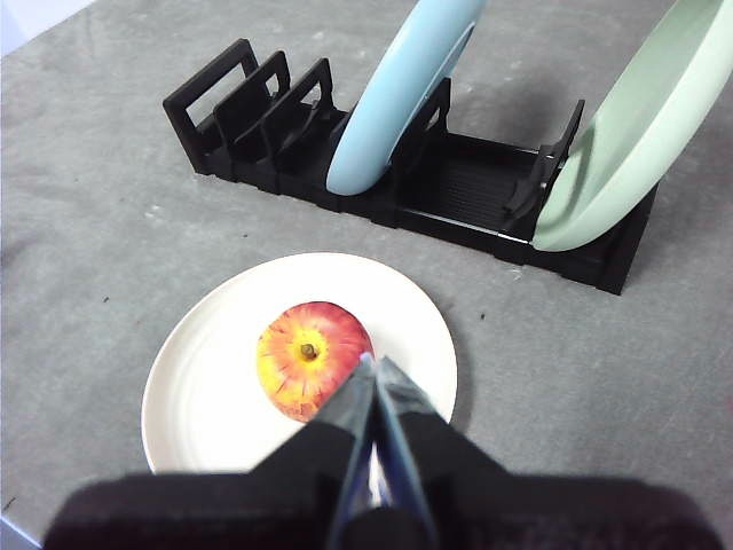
Estimate depth: point (404, 53). Roughly is fine. Say it as you would aloud.

twenty-nine centimetres

Depth reading at the blue plate seen at (401, 93)? Roughly is fine. Say it as you would aloud.

thirty-one centimetres

what depth is point (155, 322) at
Roughly is fine. Say it as you would aloud.

forty centimetres

Give an estimate of the distance between point (623, 42) and the blue plate seen at (401, 93). Roughly is fine. Say it as you would aloud.

thirty-nine centimetres

which one closer to camera, point (231, 76) or point (425, 305)?

point (425, 305)

When you look at this photo, can you tell me which of the two, point (623, 42) or point (638, 225), is positioned farther away from the camera that took it?

point (623, 42)

